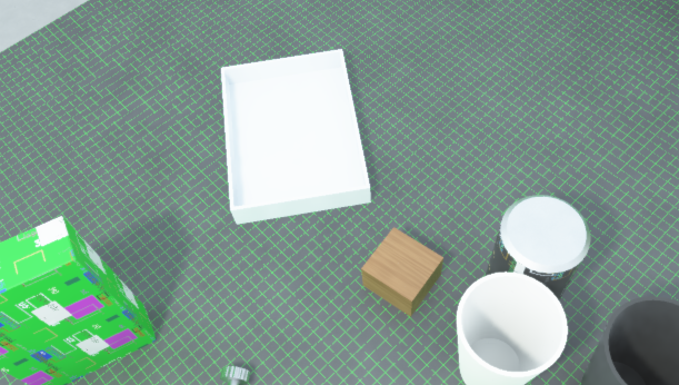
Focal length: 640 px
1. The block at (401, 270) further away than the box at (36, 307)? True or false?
true
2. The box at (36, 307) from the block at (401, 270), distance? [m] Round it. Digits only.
0.29
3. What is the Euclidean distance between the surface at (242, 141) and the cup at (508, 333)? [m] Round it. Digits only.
0.33
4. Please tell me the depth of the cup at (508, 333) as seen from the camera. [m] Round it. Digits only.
0.53
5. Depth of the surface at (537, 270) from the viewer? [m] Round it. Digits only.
0.46
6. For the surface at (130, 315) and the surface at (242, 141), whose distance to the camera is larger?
surface at (242, 141)
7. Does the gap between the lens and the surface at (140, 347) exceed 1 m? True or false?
false
